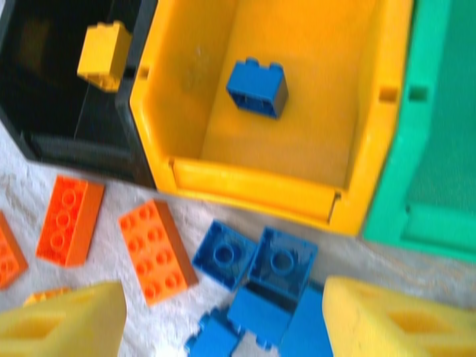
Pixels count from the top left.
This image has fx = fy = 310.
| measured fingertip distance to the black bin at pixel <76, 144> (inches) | 6.5 |
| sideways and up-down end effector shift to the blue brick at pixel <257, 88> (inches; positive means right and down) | 0.8, -1.6 |
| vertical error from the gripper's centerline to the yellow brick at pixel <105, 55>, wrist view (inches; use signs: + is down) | -2.1 |
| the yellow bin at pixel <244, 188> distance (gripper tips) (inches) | 3.3 |
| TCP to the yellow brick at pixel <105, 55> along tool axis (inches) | 6.9 |
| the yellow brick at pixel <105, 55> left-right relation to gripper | left |
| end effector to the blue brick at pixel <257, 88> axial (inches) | 4.8 |
